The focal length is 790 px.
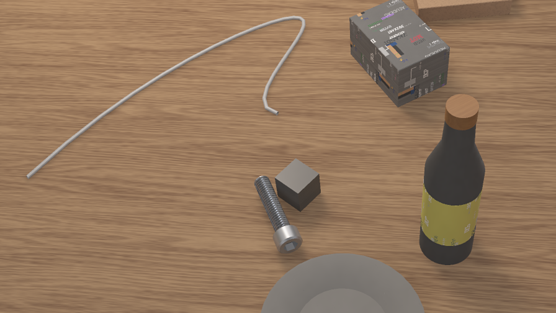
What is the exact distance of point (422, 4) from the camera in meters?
1.125

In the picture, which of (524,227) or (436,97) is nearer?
(524,227)

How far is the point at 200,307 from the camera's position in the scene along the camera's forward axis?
883 mm

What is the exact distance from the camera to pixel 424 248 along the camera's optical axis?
889mm

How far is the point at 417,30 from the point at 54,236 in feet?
1.734

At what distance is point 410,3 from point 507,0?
13.9 cm

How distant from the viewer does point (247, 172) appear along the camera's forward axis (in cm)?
99.8

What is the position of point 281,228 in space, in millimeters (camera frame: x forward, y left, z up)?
(903, -4, -82)

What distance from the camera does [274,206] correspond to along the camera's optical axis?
931 mm

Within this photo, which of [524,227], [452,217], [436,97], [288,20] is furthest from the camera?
[288,20]

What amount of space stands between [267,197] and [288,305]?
140 millimetres

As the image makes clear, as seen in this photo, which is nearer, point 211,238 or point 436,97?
point 211,238

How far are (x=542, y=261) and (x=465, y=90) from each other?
27.0 centimetres

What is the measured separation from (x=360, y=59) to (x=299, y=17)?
5.29 inches

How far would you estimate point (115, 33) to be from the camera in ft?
3.908

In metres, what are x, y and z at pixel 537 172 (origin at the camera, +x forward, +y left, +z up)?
(0.954, -0.313, -0.020)

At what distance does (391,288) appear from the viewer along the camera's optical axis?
86.2 cm

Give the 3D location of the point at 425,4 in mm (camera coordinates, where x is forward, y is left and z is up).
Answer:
(1125, -211, 217)

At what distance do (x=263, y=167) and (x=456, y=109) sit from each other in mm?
335

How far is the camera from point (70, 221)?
0.977 metres

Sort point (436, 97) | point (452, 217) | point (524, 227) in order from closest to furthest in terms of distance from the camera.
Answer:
point (452, 217) < point (524, 227) < point (436, 97)

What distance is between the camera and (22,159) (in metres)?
1.049

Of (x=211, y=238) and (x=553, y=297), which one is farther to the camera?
(x=211, y=238)
